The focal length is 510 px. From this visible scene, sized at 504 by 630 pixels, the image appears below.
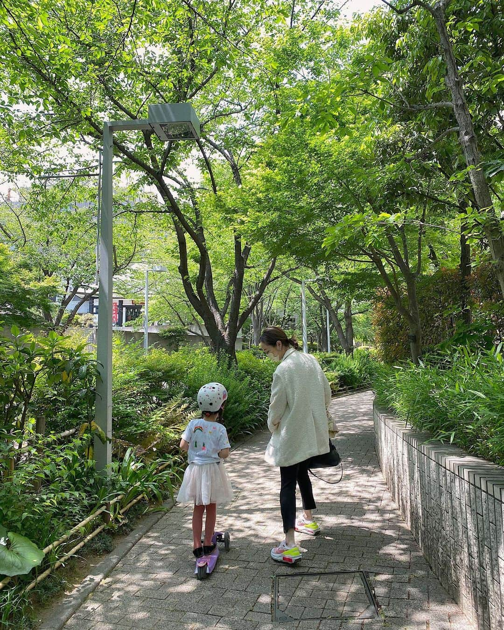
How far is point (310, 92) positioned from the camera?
5863 mm

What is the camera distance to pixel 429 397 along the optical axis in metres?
4.94

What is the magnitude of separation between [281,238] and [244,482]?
14.3ft

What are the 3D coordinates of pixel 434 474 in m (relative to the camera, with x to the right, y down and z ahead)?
(1.38, 1.21, 3.83)

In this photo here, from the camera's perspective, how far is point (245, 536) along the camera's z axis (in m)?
4.66

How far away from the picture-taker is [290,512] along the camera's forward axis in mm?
4051

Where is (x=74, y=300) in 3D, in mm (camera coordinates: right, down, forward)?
(-18836, -1563, 53719)

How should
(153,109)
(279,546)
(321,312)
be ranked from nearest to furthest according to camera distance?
1. (279,546)
2. (153,109)
3. (321,312)

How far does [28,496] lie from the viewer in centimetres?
368

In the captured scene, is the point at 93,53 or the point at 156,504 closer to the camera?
the point at 156,504

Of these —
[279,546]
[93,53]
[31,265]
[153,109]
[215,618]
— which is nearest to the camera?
[215,618]

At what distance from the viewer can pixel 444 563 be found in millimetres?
3482

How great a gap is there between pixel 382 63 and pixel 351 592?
4598 mm

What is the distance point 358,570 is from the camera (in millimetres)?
3791

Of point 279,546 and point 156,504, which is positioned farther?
point 156,504

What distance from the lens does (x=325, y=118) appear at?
523cm

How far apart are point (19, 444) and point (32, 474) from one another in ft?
1.01

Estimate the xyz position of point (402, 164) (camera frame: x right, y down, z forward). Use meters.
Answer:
(1.82, -1.82, 6.09)

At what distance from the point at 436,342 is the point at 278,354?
25.7 ft

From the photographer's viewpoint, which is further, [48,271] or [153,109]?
[48,271]

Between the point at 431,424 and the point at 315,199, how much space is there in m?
4.77

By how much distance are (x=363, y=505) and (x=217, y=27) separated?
738cm

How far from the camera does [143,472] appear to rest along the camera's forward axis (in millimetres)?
5508
